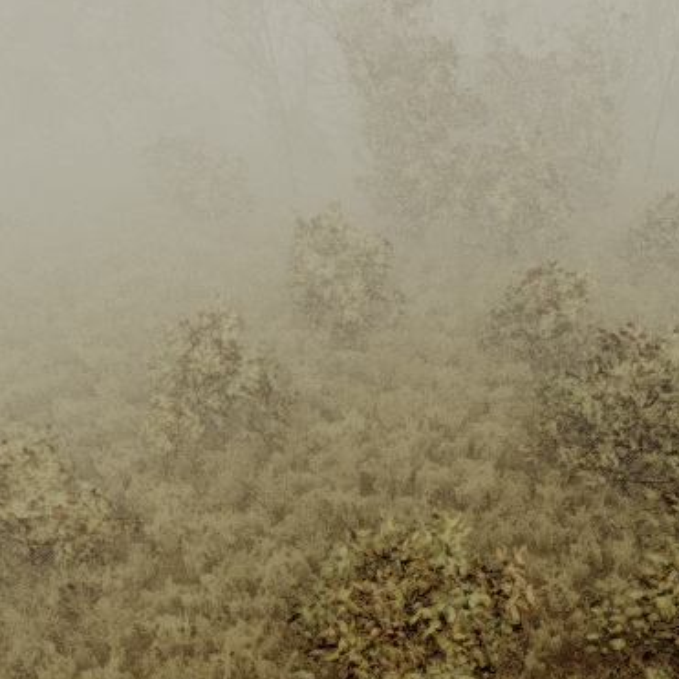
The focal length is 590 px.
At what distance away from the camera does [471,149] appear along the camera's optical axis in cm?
1555

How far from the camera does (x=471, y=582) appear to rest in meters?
4.16

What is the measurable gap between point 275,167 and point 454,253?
12.3m

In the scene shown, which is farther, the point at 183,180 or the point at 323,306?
the point at 183,180

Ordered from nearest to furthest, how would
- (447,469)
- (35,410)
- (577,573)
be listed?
(577,573)
(447,469)
(35,410)

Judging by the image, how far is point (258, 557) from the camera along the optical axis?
7.29 metres

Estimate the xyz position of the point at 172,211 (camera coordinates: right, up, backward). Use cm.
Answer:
(-543, 419, -2152)

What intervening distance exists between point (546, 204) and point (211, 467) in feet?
37.9

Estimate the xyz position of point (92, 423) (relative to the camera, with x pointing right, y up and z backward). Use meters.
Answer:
(-4.21, -1.54, -10.87)

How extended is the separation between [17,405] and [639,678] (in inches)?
420

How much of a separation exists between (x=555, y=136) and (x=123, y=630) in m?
18.7

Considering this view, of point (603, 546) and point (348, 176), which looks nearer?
point (603, 546)

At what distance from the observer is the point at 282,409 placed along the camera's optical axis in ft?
31.1

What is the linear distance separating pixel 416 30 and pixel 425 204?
4.49 m

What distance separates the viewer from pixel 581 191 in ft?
64.4

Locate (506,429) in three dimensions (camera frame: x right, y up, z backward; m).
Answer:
(2.72, -1.46, -9.10)

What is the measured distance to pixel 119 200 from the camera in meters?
23.0

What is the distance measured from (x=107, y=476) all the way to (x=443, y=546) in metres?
6.04

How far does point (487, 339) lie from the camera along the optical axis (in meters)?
11.2

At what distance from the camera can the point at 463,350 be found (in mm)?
11598

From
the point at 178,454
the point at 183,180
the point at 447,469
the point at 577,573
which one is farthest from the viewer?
the point at 183,180

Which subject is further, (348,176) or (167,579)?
(348,176)

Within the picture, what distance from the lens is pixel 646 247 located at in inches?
601
